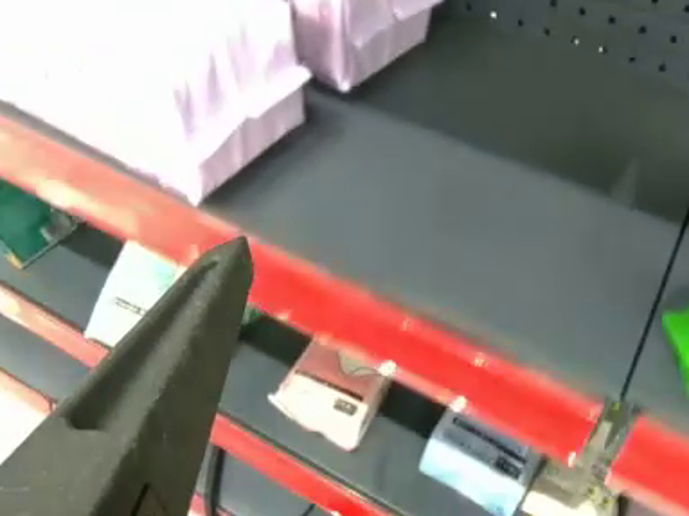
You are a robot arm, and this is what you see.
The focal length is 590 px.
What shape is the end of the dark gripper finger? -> Pointed, like a wedge
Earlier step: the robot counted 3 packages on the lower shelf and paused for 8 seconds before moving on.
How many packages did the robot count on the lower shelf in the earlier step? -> The robot counted 3 packages.
Depth of pixel (603, 353) from the viewer? -> I'd estimate 29.6 cm.
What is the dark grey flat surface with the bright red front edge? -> A store-style shelf
What's the spatial distance between the shelf seen at (450, 227) and pixel (49, 101)? -> I'd say 26.4 cm.
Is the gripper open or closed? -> I can't tell, because only one dark, pointed finger is clearly in view.
